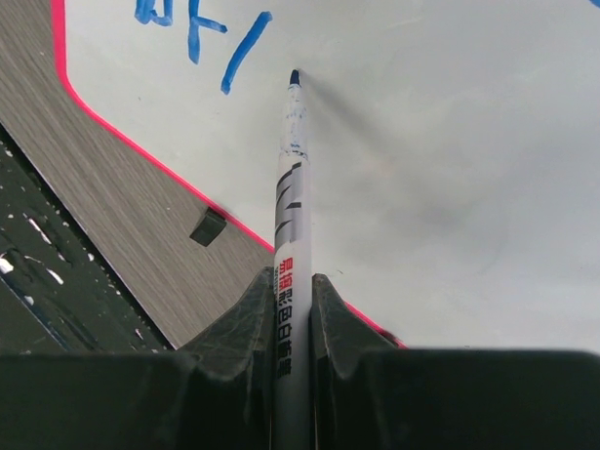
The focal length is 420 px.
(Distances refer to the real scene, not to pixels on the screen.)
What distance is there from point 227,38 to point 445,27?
76 millimetres

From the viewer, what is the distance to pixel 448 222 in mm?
172

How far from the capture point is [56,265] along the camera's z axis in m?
0.289

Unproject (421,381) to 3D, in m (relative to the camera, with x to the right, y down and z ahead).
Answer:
(0.010, 0.012, 0.033)

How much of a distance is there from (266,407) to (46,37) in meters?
0.256

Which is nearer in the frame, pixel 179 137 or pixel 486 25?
pixel 486 25

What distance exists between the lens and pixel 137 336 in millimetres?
311

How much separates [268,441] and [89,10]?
0.174 metres

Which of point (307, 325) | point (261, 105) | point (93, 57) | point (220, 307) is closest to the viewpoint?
point (307, 325)

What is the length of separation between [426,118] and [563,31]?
45mm

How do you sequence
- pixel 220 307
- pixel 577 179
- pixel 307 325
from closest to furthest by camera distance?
pixel 307 325
pixel 577 179
pixel 220 307

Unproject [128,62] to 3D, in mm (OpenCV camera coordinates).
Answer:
(-75, -71, 185)

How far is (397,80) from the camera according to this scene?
0.131 metres

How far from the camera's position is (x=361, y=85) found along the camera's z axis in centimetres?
13.9

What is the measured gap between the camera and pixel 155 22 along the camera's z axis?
0.159 meters

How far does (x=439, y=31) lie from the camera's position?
0.370ft

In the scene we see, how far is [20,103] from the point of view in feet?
0.838

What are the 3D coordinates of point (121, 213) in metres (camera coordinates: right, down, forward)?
(-0.119, -0.008, 0.281)

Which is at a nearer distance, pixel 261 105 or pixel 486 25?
pixel 486 25

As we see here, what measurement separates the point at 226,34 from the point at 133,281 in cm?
20.5

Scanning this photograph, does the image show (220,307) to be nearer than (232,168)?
No

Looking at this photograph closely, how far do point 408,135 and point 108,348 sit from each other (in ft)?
0.900

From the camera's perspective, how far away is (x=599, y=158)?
0.119m
